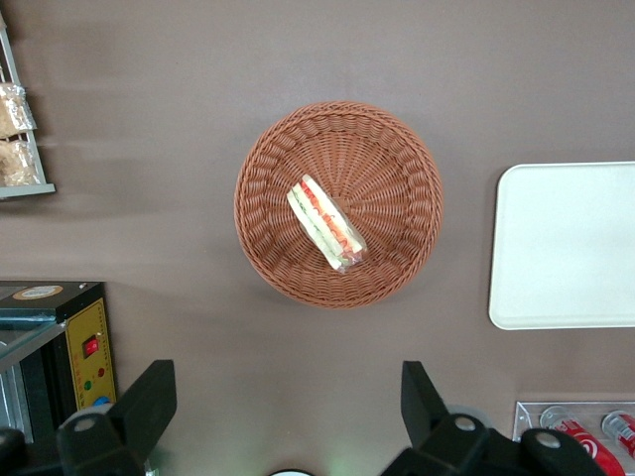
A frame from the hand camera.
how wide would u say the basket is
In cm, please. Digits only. 29.2
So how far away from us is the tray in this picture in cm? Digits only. 60.5
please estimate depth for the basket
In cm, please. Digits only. 56.3
